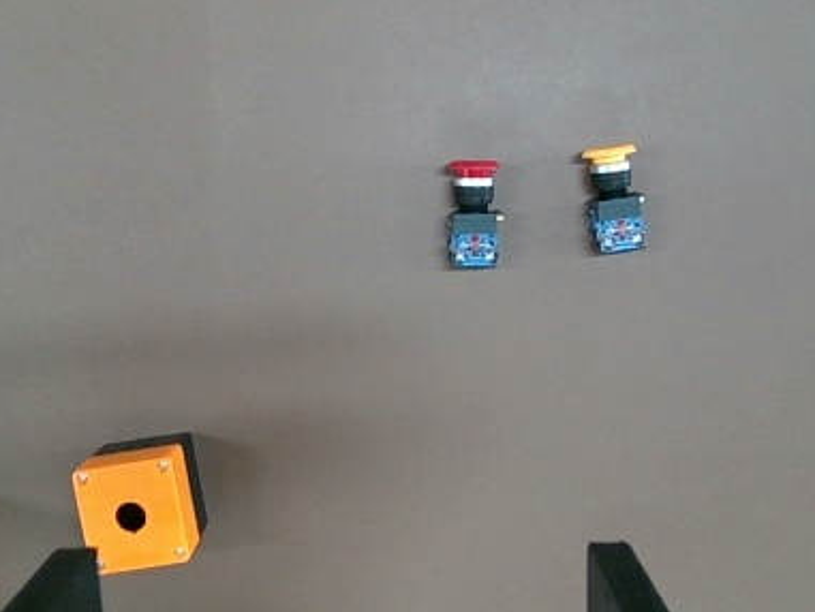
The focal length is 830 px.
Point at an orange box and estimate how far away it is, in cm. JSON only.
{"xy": [140, 495], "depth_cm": 58.1}
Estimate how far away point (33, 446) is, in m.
0.64
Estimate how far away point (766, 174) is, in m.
0.63
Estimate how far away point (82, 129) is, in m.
0.62
